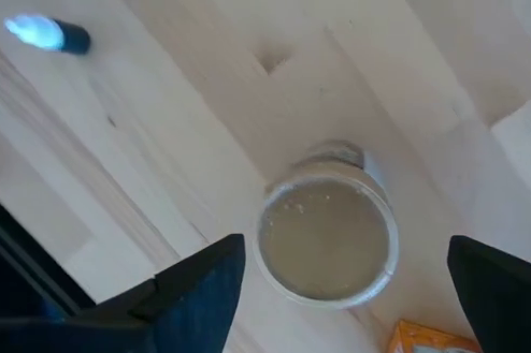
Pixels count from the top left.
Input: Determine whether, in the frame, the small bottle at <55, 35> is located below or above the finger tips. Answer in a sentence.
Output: In the frame, the small bottle at <55, 35> is above the finger tips.
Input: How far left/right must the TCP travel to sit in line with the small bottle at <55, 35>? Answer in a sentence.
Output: The horizontal offset in the image from the tool tip to the small bottle at <55, 35> is 16.7 cm to the left.
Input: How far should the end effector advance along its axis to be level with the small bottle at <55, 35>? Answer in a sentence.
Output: Looking down the gripper's axis, the fingertips are behind the small bottle at <55, 35> by 13.0 cm.
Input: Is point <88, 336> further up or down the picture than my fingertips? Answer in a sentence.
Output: Point <88, 336> is further down in the picture.
